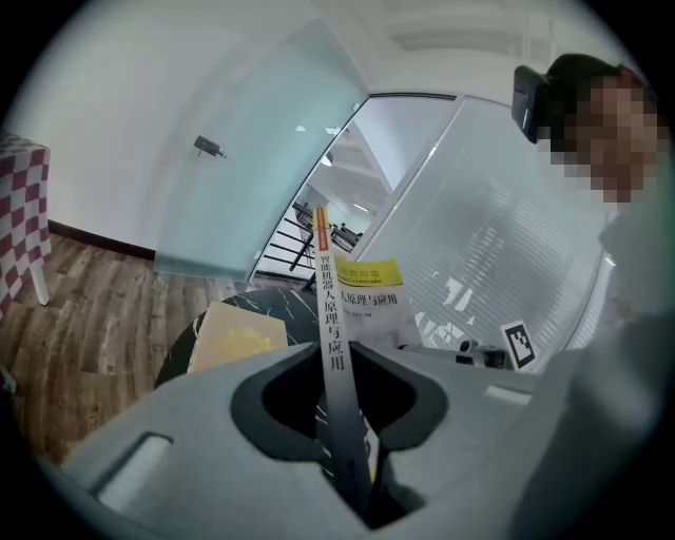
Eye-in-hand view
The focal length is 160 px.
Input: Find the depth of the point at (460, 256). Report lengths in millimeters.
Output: About 621 mm.
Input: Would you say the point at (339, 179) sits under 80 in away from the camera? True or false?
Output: False.
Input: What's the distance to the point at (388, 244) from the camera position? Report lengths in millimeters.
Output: About 817 mm.
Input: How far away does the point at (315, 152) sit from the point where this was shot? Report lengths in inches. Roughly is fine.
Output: About 49 in.
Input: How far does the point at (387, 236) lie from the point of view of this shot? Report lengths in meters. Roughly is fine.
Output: About 0.83 m.
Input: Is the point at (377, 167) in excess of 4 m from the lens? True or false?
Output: False.
